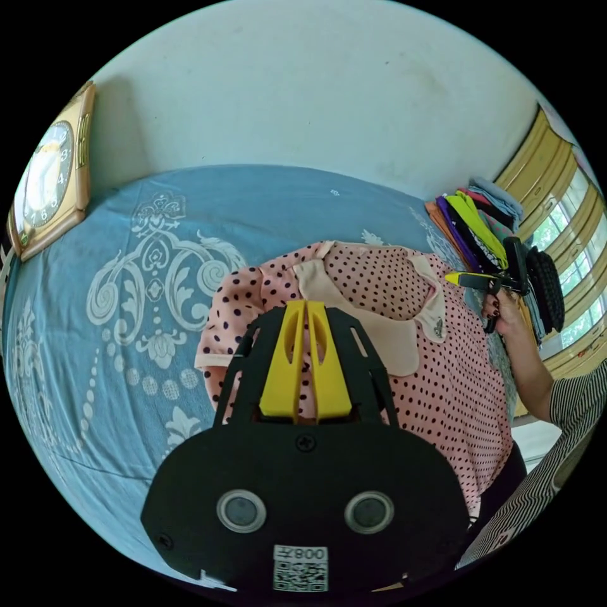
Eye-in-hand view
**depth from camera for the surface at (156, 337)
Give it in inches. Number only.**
7.5

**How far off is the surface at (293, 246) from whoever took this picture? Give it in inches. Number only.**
12.8

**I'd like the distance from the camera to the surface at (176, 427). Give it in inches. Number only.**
6.0

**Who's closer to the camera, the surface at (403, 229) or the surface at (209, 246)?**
surface at (209, 246)

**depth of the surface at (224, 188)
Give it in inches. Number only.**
13.8

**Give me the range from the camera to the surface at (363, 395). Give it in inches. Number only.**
2.6

